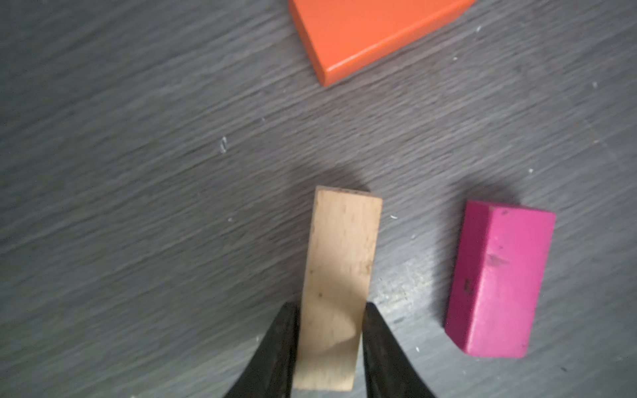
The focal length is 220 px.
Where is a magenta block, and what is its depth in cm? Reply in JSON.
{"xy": [499, 279], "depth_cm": 8.7}
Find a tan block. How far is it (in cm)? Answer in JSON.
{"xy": [340, 262], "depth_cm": 8.0}
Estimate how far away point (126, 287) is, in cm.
9.0
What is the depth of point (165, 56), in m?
0.08
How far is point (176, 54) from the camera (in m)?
0.08
